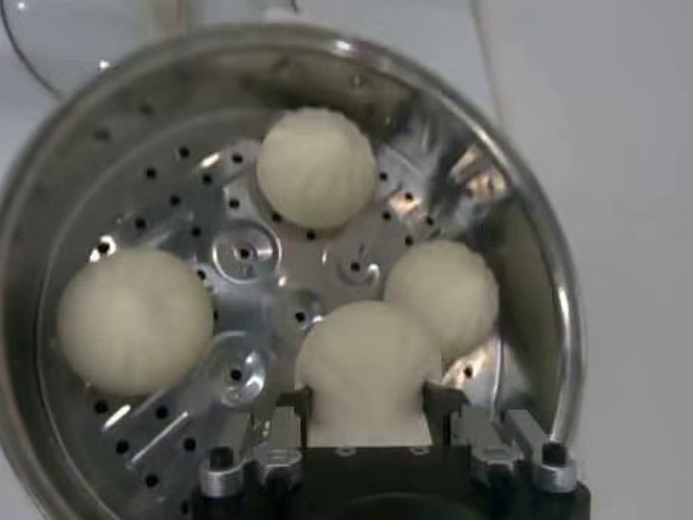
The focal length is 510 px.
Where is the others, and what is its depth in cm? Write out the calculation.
Pixel: (135, 318)
Edge pixels: (66, 357), (206, 287)
Size in the image = √((206 - 66)² + (357 - 287)²) = 157 px
Physical size ≈ 7.1 cm
Distance = focal length · physical size / size in the image = 510 · 7.1 / 157 = 23.1 cm
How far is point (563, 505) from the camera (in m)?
0.144
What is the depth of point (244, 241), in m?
0.303
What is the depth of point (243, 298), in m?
0.293
